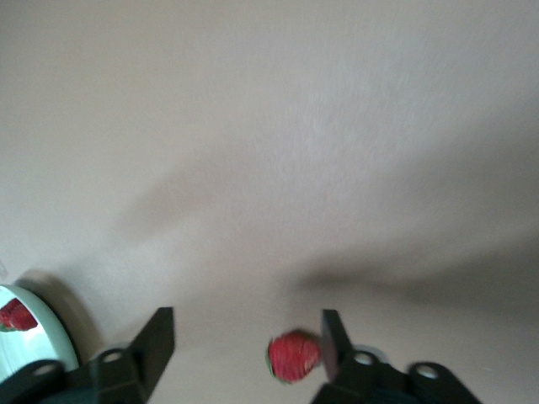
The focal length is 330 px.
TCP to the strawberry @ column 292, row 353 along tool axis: 0.038 metres.
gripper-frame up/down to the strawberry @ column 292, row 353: 0.041 metres down.
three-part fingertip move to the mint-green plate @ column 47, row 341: 0.237 metres left, then 0.116 metres down, then 0.185 metres forward.
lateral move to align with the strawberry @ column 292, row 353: 0.024 metres right.
